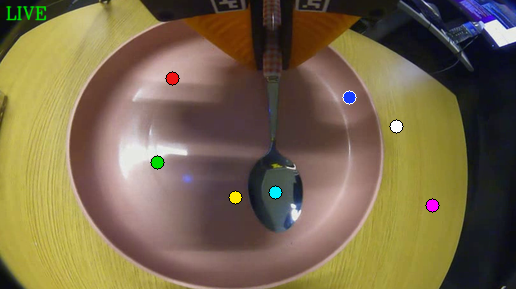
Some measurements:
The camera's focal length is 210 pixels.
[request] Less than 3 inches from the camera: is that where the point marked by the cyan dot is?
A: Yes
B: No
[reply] B
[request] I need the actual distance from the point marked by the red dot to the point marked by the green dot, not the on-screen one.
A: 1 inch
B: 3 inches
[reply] B
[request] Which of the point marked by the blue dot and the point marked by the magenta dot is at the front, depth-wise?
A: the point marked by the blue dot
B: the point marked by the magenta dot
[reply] A
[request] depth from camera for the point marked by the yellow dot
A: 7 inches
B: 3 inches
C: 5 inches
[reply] C
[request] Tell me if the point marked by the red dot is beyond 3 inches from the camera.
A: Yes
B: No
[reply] A
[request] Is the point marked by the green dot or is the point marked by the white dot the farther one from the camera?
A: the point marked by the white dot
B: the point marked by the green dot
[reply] A
